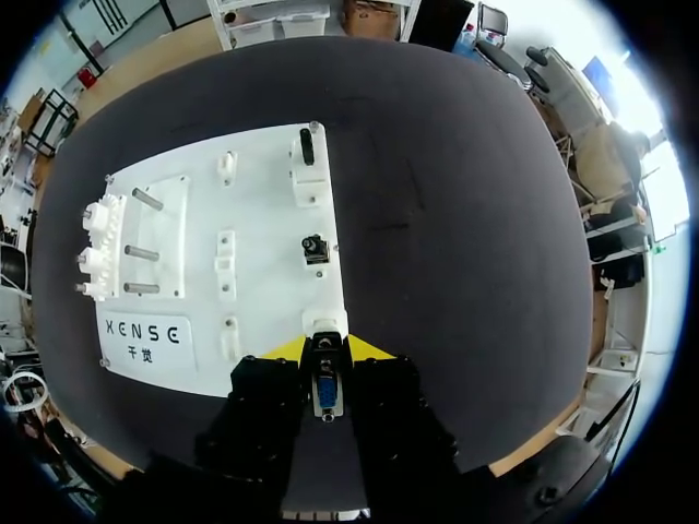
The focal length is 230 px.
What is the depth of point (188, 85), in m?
0.22
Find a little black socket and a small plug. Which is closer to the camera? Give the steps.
Little black socket: pixel (315, 249), depth ≈ 16.5 cm
Small plug: pixel (327, 383), depth ≈ 8.7 cm
Comparison: 8.7 < 16.5
Closer: small plug
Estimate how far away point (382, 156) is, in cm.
21.3
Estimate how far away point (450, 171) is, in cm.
21.6
